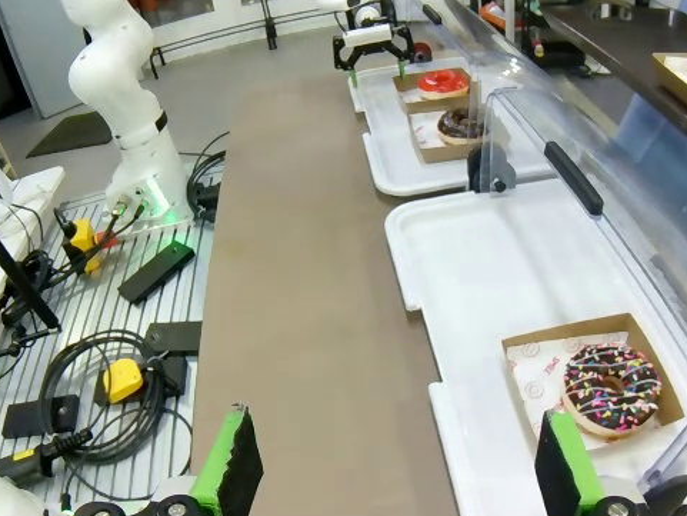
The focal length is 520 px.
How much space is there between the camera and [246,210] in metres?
0.764

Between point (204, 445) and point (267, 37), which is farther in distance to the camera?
point (267, 37)

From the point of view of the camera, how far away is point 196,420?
504mm

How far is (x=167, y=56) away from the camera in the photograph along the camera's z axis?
405.9 cm

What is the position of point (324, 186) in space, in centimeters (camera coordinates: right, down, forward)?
(-2.8, -10.8, 77.7)

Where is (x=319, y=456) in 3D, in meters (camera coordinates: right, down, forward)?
(-0.024, 0.183, 0.455)

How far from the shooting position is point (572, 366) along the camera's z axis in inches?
16.99

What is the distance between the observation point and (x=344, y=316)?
1.901 ft

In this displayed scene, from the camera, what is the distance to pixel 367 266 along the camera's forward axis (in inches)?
24.85

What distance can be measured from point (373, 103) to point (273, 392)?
61.4 cm

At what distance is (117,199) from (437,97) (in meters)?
0.664

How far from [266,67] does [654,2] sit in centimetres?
273.1

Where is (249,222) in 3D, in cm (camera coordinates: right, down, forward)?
(-13.7, -5.2, 74.3)

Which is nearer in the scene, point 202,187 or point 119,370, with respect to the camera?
point 119,370

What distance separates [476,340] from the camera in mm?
513

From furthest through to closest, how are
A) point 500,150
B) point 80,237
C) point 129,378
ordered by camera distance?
point 80,237, point 129,378, point 500,150

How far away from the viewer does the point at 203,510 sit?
0.306 ft

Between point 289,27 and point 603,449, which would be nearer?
point 603,449

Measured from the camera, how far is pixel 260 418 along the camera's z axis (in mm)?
496

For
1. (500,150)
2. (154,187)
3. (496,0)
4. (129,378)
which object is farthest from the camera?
(496,0)

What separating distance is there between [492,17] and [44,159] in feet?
10.636

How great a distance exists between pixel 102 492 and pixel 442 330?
500 mm

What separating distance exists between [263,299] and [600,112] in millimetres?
2646
